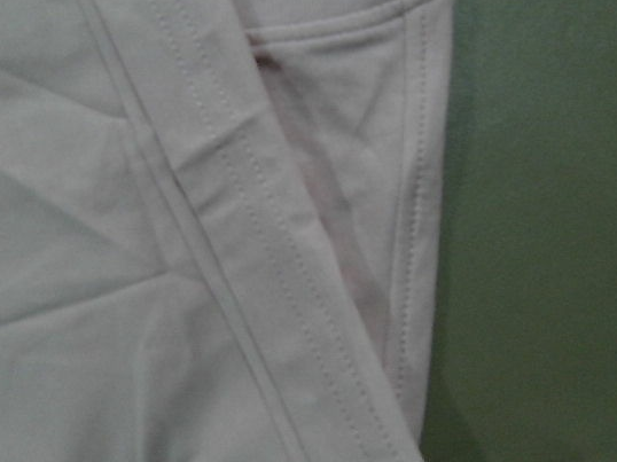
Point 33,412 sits 134 mm from the camera.
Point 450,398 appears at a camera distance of 135 mm.
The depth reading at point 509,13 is 133 mm.
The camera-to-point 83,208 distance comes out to 132 mm.
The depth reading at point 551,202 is 134 mm.
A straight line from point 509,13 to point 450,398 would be 99 mm long.
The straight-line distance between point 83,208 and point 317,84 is 66 mm.
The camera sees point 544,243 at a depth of 134 mm.
